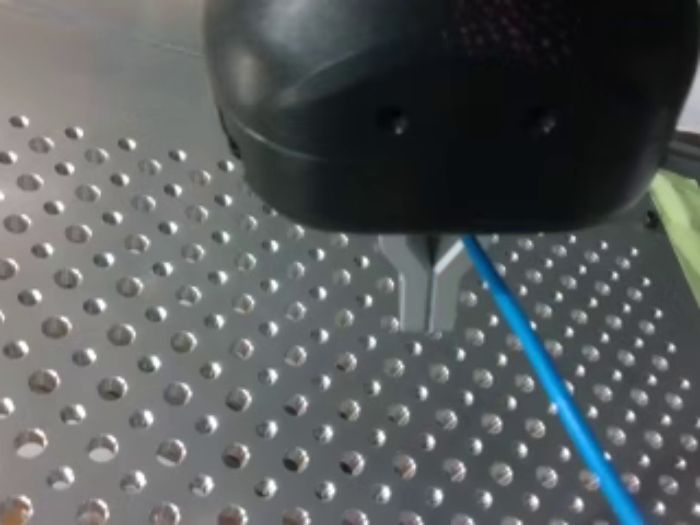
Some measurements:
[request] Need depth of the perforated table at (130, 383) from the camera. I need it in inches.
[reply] 9
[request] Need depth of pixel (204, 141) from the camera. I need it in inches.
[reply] 12
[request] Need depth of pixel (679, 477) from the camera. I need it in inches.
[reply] 11
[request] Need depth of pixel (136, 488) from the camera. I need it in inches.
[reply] 8
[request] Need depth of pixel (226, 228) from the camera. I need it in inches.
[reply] 11
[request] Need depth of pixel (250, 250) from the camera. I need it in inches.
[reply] 11
